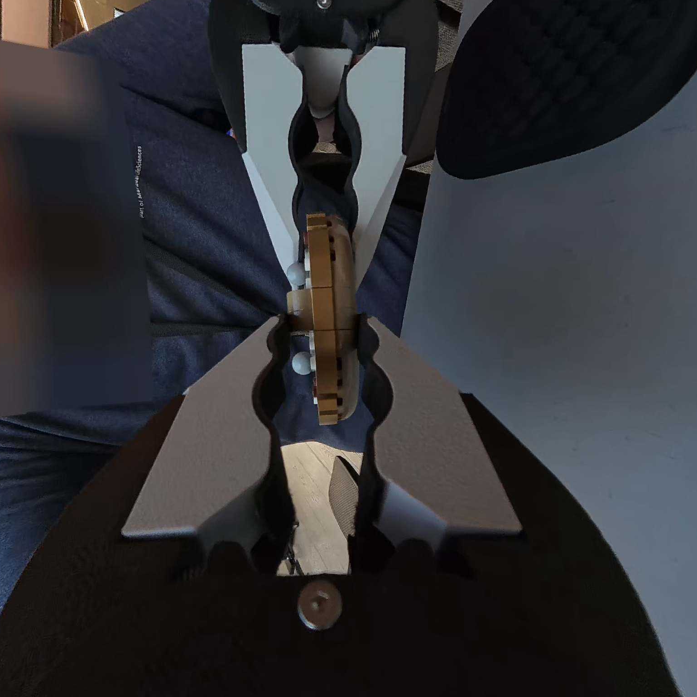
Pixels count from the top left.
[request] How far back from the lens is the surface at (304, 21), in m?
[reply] Around 0.148 meters.
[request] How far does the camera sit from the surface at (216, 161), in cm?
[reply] I'd say 34.6 centimeters.
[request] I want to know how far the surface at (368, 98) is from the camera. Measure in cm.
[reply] I'd estimate 15.4 centimeters.
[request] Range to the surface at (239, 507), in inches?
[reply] 2.6 inches or so.
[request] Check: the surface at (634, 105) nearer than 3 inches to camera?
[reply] nope
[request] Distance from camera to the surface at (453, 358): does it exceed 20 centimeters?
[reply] yep
